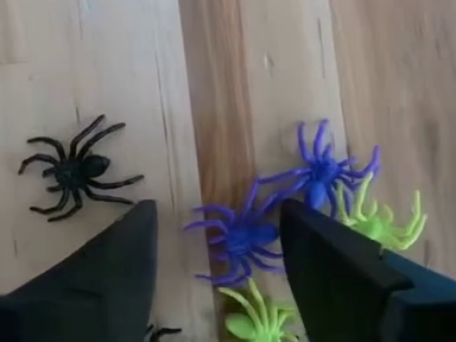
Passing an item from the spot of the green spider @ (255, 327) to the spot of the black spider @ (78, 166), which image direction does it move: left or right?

left

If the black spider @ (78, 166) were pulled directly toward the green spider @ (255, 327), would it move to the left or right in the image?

right

